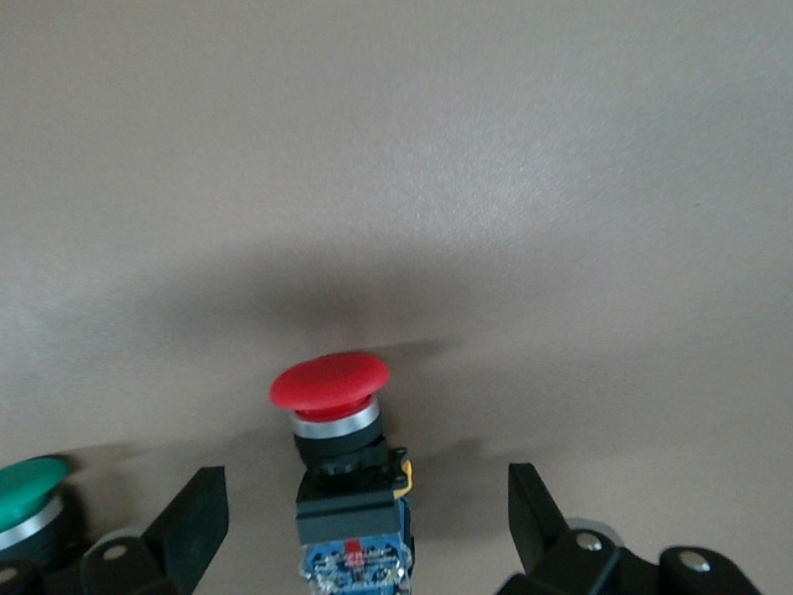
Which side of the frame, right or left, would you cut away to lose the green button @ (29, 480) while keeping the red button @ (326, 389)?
left

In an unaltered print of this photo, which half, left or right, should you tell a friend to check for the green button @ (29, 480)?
left

